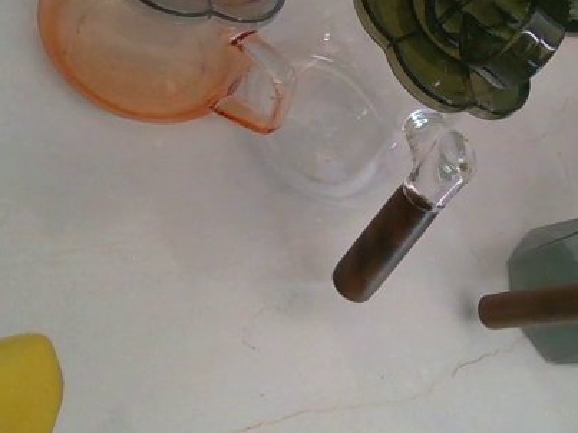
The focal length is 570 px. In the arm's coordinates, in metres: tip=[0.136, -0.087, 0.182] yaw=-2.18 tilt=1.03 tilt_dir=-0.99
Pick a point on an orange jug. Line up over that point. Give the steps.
Orange jug: pixel (138, 59)
Where the gripper would land: (120, 406)
Gap right in the picture ≈ -0.019 m, after correcting for the viewing angle (in raw pixels, the point is right of the landing spot)
Gap up in the picture ≈ 0.160 m
Picture right, in the arm's axes = (cos(yaw), sin(yaw)) = (cos(-2.18), sin(-2.18)) = (-0.572, -0.820)
Picture up, in the arm's axes = (-sin(yaw), cos(yaw)) = (0.820, -0.572)
Move = gap right × picture right + gap up × picture up = -0.019 × (-0.572, -0.820) + 0.160 × (0.820, -0.572) = (0.142, -0.076) m
Target = tip + move = (0.136, -0.087) + (0.142, -0.076) = (0.278, -0.163) m
Length of the move = √(0.142² + (-0.076)²) = 0.161 m
Already lined up (within 0.02 m)? 0.161 ≥ 0.02, so no
